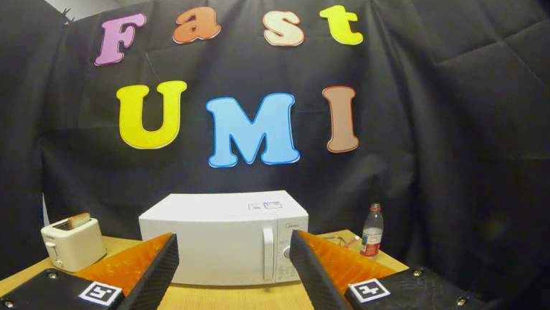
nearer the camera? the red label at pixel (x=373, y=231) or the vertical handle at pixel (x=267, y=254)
the vertical handle
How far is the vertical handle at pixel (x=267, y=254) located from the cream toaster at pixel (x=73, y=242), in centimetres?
about 54.0 cm
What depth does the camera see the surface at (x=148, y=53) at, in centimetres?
about 83.3 cm
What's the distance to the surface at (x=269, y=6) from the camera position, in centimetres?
about 90.8 cm
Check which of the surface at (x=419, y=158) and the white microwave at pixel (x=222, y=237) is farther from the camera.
the surface at (x=419, y=158)
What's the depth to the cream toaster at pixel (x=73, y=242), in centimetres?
about 43.7 cm
